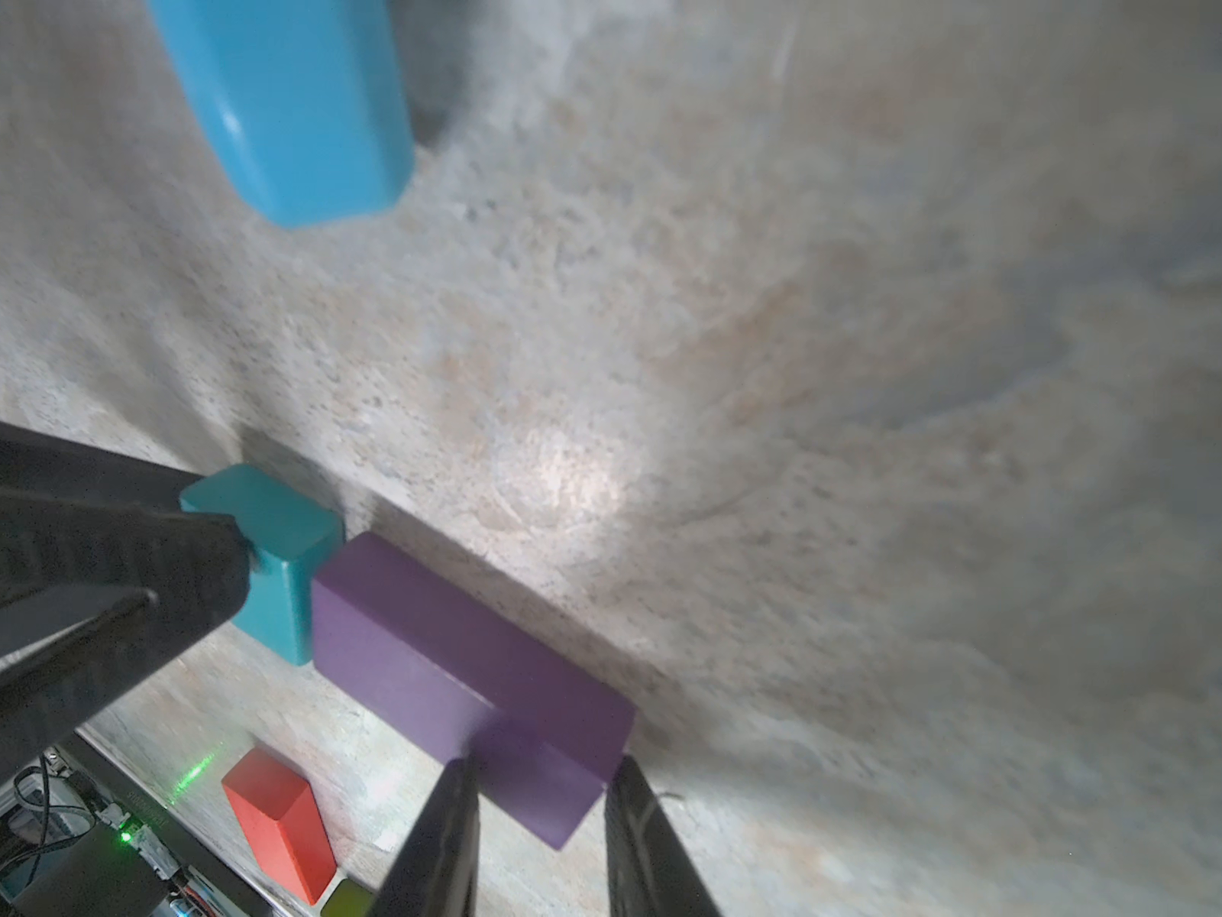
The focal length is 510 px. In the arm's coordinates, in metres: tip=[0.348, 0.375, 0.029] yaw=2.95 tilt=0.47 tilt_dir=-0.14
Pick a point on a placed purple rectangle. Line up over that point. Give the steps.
Placed purple rectangle: at (426, 657)
Spot straight below the gripper: (544, 774)
Error right in the image ≈ -0.021 m
Error up in the image ≈ 0.022 m
Image right, in the arm's axes = (cos(yaw), sin(yaw)) = (cos(2.95), sin(2.95)) = (-0.982, 0.190)
Image up, in the arm's axes = (-sin(yaw), cos(yaw)) = (-0.190, -0.982)
Move = error right · image right + error up · image up = -0.021 · (-0.982, 0.190) + 0.022 · (-0.190, -0.982) = (0.016, -0.026) m
New position = tip + move = (0.348, 0.375) + (0.016, -0.026) = (0.364, 0.349) m
Length of the move = √(0.016² + (-0.026)²) = 0.031 m
Lined up before moving (within 0.02 m)? 0.031 ≥ 0.02, so no
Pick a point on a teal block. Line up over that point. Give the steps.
Teal block: at (294, 533)
Spot straight below the gripper: (544, 774)
Error right in the image ≈ -0.055 m
Error up in the image ≈ 0.033 m
Image right, in the arm's axes = (cos(yaw), sin(yaw)) = (cos(2.95), sin(2.95)) = (-0.982, 0.190)
Image up, in the arm's axes = (-sin(yaw), cos(yaw)) = (-0.190, -0.982)
Move = error right · image right + error up · image up = -0.055 · (-0.982, 0.190) + 0.033 · (-0.190, -0.982) = (0.048, -0.043) m
New position = tip + move = (0.348, 0.375) + (0.048, -0.043) = (0.396, 0.332) m
Length of the move = √(0.048² + (-0.043)²) = 0.064 m
Lined up before moving (within 0.02 m)? 0.064 ≥ 0.02, so no
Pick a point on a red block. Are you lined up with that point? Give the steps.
Red block: at (268, 794)
Spot straight below the gripper: (544, 774)
Error right in the image ≈ -0.112 m
Error up in the image ≈ -0.091 m
Image right, in the arm's axes = (cos(yaw), sin(yaw)) = (cos(2.95), sin(2.95)) = (-0.982, 0.190)
Image up, in the arm's axes = (-sin(yaw), cos(yaw)) = (-0.190, -0.982)
Move = error right · image right + error up · image up = -0.112 · (-0.982, 0.190) + (-0.091) · (-0.190, -0.982) = (0.127, 0.068) m
New position = tip + move = (0.348, 0.375) + (0.127, 0.068) = (0.475, 0.443) m
Length of the move = √(0.127² + 0.068²) = 0.144 m
Lined up (within 0.02 m)? 0.144 ≥ 0.02, so no
